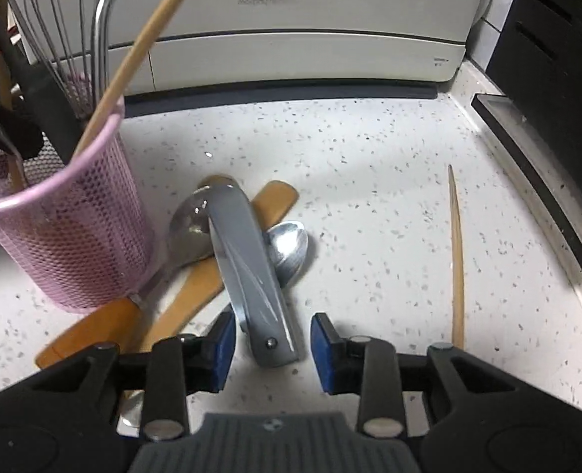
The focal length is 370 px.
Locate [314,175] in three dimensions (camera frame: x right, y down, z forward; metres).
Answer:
(0.016, -0.042, 0.252)

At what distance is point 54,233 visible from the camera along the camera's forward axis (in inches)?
5.11

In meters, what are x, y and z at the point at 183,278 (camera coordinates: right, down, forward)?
(-0.058, 0.023, 0.198)

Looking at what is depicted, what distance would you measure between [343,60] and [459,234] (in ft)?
0.545

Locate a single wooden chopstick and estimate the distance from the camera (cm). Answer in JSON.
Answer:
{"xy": [457, 266], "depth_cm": 21.9}

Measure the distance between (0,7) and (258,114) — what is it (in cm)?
20.9

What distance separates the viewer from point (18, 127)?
0.437 ft

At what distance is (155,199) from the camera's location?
23.0 centimetres

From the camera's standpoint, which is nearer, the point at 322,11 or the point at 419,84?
the point at 322,11

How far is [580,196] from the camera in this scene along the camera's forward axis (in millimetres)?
206

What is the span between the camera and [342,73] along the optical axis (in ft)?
0.965

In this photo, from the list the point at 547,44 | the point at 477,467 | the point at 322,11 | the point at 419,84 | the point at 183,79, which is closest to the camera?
the point at 477,467

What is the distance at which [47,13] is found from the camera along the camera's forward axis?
18.2cm

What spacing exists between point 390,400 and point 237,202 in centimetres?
15.4

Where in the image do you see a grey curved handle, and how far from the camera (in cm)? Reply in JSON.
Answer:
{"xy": [250, 271], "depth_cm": 18.4}

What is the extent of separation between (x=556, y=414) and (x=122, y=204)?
0.571ft

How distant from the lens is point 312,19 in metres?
0.245

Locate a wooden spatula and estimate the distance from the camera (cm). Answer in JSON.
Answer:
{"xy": [200, 286], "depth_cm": 19.4}

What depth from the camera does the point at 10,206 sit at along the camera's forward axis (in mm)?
102

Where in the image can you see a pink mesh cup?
[56, 236]

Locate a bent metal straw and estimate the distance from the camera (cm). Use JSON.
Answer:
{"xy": [101, 14], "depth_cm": 12.1}

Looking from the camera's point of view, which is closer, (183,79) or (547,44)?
(547,44)
